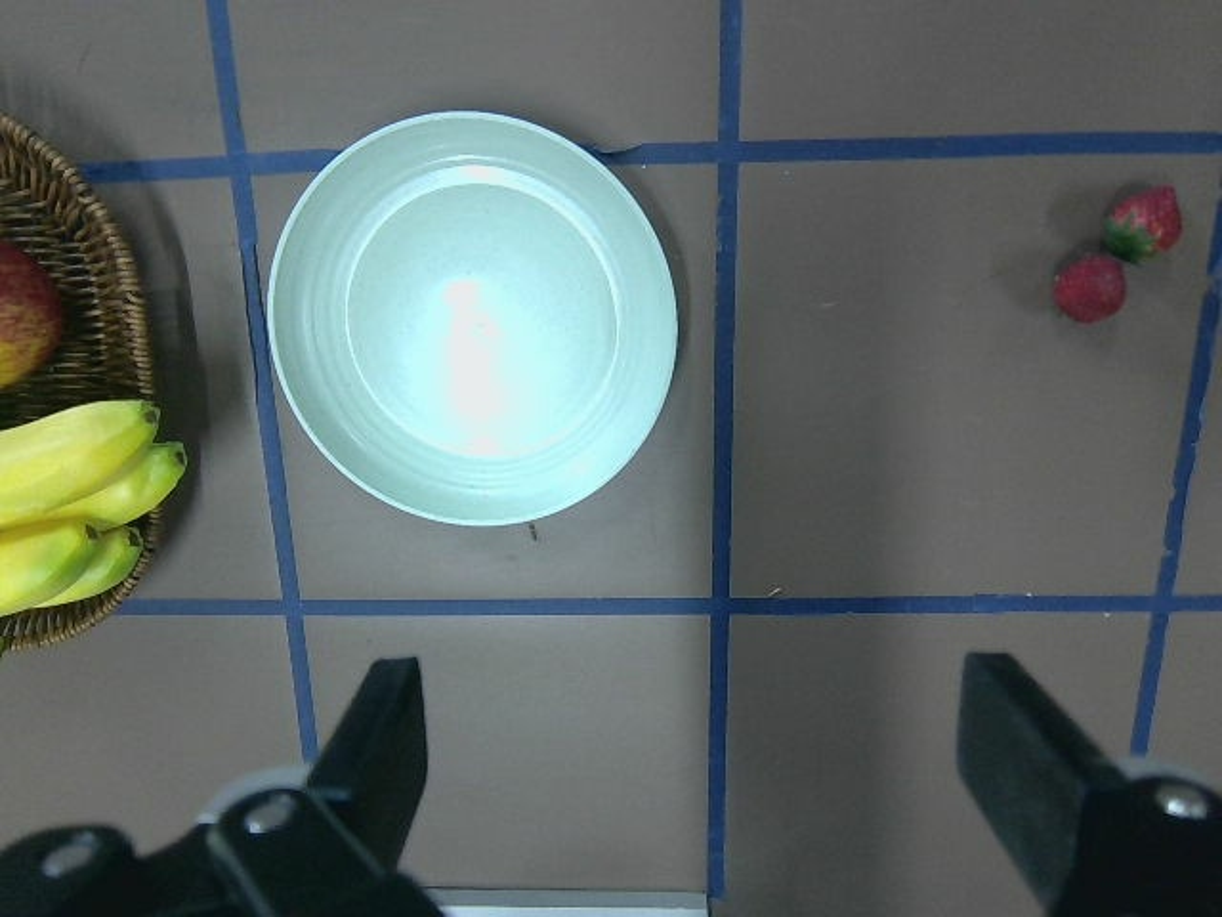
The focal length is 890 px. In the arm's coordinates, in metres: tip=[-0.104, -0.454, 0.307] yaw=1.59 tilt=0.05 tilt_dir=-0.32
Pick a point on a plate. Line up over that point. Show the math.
Plate: at (472, 329)
Going straight down, the gripper lands at: (672, 387)
Gap right in the image ≈ -0.098 m
Gap up in the image ≈ 0.029 m
Image right, in the arm's axes = (cos(yaw), sin(yaw)) = (cos(1.59), sin(1.59)) = (-0.019, 1.000)
Image up, in the arm's axes = (-sin(yaw), cos(yaw)) = (-1.000, -0.019)
Move = gap right · image right + gap up · image up = -0.098 · (-0.019, 1.000) + 0.029 · (-1.000, -0.019) = (-0.027, -0.099) m
Target = tip + move = (-0.104, -0.454) + (-0.027, -0.099) = (-0.131, -0.553) m
Distance to move = √((-0.027)² + (-0.099)²) = 0.103 m
Lined up before the move (within 0.02 m)? 0.103 ≥ 0.02, so no
